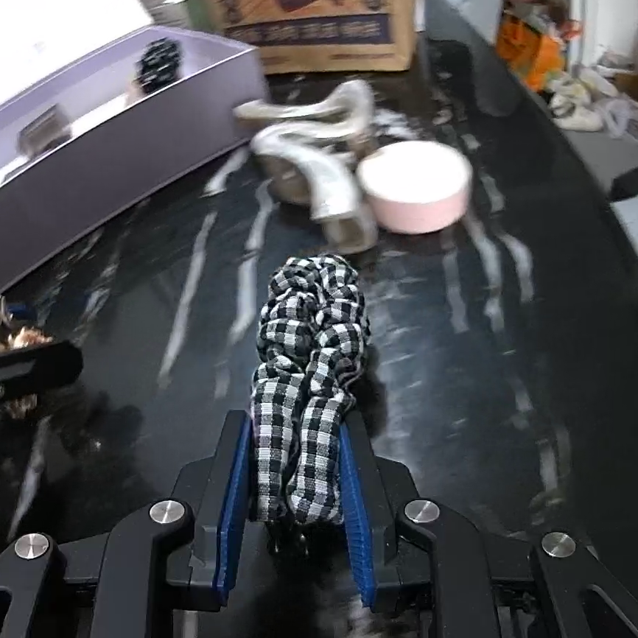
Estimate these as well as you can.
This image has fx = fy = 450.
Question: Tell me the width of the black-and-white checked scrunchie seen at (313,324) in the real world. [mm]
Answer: approx. 26 mm

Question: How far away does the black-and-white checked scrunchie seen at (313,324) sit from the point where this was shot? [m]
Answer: approx. 0.131 m

